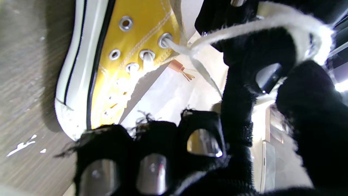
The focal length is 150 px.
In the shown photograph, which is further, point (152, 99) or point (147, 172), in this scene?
point (152, 99)

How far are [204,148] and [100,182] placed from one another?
5.4cm

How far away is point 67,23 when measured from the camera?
0.095m

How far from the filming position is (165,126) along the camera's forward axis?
0.092 m

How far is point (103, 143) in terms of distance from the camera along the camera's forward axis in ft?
0.262

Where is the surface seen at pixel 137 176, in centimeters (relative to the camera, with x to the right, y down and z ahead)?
(-1.8, 3.8, 7.5)

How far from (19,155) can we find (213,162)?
15.6 centimetres

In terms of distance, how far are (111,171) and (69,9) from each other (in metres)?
0.099

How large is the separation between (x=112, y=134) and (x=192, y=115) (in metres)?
0.049

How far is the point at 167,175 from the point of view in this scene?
74 millimetres

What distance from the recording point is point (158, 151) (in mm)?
79

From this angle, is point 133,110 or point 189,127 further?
point 133,110

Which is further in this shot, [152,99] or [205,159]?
[152,99]

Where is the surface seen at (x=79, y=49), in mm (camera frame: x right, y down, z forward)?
(-63, -35, 100)

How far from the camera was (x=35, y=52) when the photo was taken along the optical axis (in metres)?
0.087

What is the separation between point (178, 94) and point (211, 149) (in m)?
0.507

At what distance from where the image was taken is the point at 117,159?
78 millimetres

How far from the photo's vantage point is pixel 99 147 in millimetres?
78

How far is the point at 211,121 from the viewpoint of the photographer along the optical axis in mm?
89

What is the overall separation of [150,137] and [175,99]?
0.488 m

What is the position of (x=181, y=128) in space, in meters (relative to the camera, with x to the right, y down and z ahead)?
(0.005, 0.017, 0.089)
